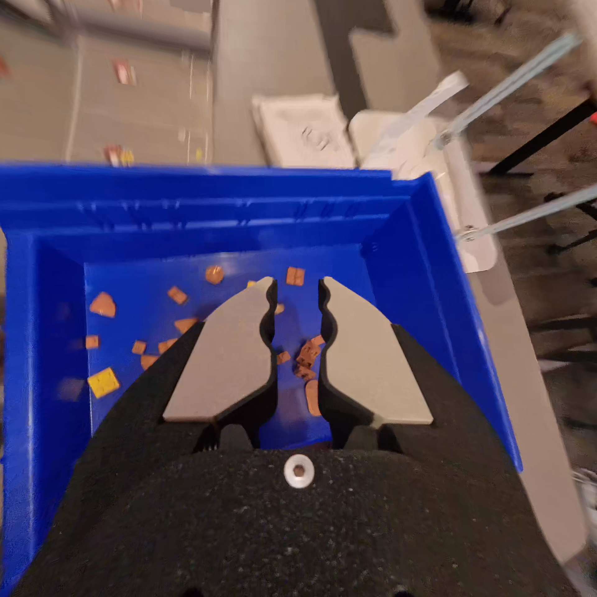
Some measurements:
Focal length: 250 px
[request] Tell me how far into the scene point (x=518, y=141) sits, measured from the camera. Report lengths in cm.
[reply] 174.8 centimeters
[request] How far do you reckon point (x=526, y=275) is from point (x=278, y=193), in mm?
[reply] 1912 millimeters
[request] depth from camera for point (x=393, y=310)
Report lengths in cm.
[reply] 24.6 centimeters
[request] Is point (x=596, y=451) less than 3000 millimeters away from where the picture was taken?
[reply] yes
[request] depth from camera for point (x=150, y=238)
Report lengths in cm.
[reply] 19.4 centimeters
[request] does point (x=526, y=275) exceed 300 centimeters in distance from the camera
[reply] no
